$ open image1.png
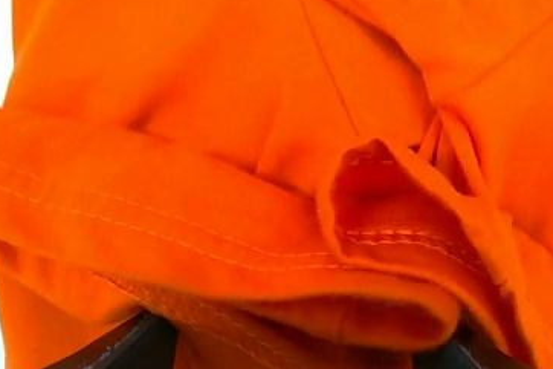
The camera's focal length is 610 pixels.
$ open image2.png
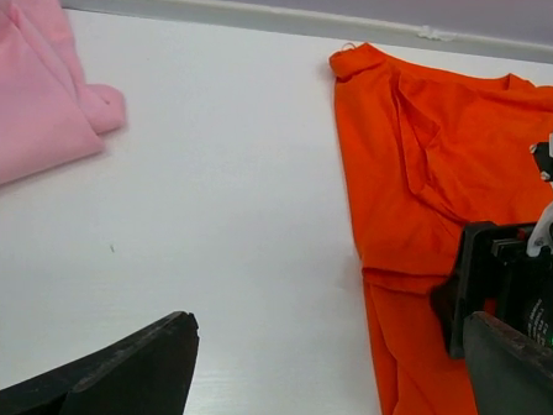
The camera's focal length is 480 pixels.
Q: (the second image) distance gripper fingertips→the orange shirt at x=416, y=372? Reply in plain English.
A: approx 10 inches
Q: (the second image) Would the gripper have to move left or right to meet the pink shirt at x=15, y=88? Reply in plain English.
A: That's left.
